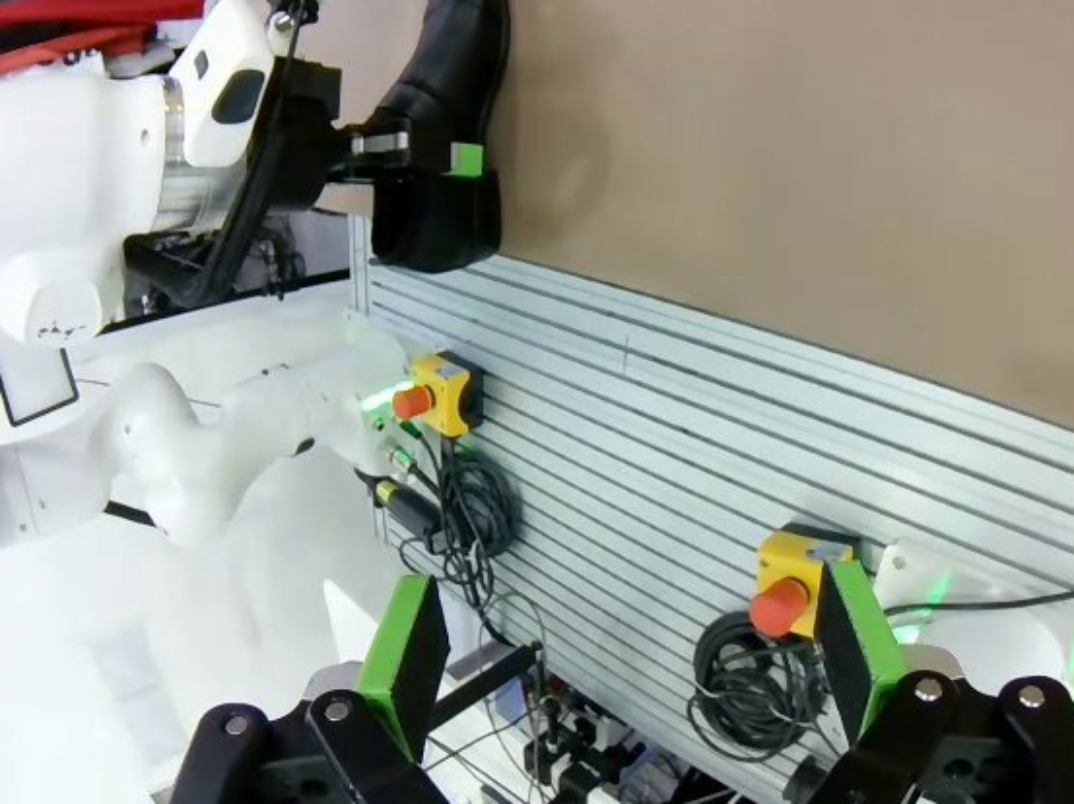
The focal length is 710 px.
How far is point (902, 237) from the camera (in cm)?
34.8
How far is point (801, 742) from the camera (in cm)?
65.2
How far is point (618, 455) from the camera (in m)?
0.732
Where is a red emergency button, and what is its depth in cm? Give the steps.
Position in the image: (781, 603)
Opposite edges: (756, 628), (800, 584)
Size in pixels = sqrt((800 - 756)^2 + (628 - 584)^2) = 62 px
Actual size ≈ 5.0 cm
Depth = focal length * actual size / size in pixels = 710 * 5.0 / 62 = 57.3 cm
